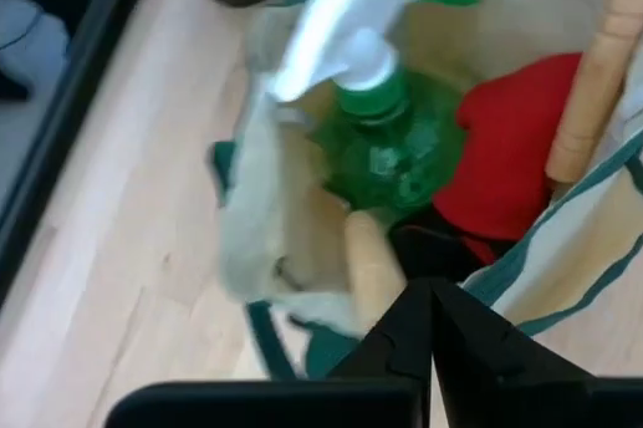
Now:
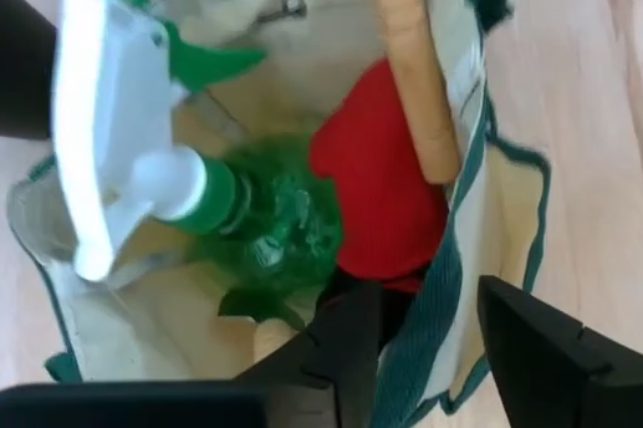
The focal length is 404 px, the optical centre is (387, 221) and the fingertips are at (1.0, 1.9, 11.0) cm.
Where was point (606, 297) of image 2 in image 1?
out of view
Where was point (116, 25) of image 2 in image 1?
out of view
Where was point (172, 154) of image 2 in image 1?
[380, 39]
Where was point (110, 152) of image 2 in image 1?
[352, 9]
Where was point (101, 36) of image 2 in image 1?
out of view
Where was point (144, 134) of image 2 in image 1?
[375, 12]
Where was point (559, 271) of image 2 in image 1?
[624, 309]
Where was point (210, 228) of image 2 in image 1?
[359, 114]
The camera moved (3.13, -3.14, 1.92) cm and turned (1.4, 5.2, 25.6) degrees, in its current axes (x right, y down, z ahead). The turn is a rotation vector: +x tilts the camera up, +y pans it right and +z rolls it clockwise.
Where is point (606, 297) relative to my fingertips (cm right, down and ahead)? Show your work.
In image 1: out of view, so can't triangulate
Depth by eye ≈ 22.2 cm
Right of the camera = (x − centre x) × depth / focal length = (606 − 387) × 22.2 / 404 = 12.0 cm
Down from the camera = (y − centre y) × depth / focal length = (297 − 221) × 22.2 / 404 = 4.2 cm
Offset = (right, down, depth) − fingertips = (12.0, 4.2, 22.2) − (1.0, 1.9, 11.0) = (11.0, 2.3, 11.2) cm
Between the fingers? no
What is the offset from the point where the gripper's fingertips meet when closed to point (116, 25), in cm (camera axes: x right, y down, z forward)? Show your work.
In image 1: out of view, so can't triangulate
Depth by eye ≈ 11.0 cm
Right of the camera = (x − centre x) × depth / focal length = (116 − 387) × 11.0 / 404 = -7.4 cm
Down from the camera = (y − centre y) × depth / focal length = (25 − 221) × 11.0 / 404 = -5.3 cm
Offset = (right, down, depth) − fingertips = (-7.4, -5.3, 11.0) − (1.0, 1.9, 11.0) = (-8.4, -7.2, 0.0) cm
Between the fingers? no
